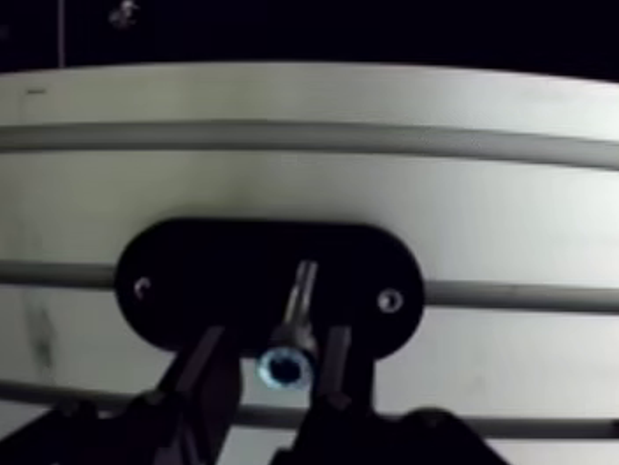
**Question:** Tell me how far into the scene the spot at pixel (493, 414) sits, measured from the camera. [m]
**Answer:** 0.23

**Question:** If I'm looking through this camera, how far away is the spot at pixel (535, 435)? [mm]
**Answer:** 230

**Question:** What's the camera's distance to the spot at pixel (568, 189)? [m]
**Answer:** 0.21

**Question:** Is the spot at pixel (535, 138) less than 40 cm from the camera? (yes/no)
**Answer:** Yes.

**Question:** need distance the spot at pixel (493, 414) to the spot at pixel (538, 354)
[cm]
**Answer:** 3

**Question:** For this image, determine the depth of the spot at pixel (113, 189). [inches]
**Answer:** 9

